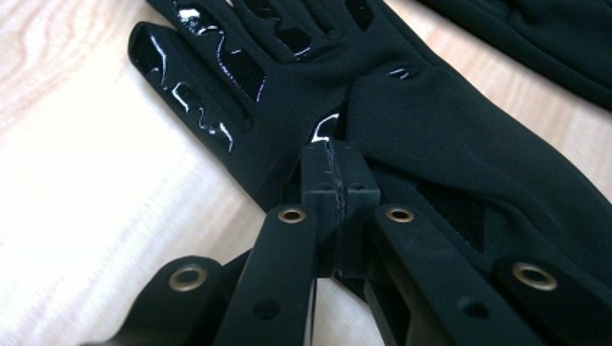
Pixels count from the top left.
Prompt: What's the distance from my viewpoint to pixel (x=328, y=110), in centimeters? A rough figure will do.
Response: approximately 11 cm

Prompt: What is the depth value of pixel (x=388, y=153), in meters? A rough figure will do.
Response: approximately 0.11 m

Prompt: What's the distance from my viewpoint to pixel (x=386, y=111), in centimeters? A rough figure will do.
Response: approximately 11 cm

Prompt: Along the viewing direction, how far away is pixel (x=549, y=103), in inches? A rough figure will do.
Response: approximately 6 in

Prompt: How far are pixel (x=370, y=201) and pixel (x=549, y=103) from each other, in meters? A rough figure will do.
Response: approximately 0.12 m

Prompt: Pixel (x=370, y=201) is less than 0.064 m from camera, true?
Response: no

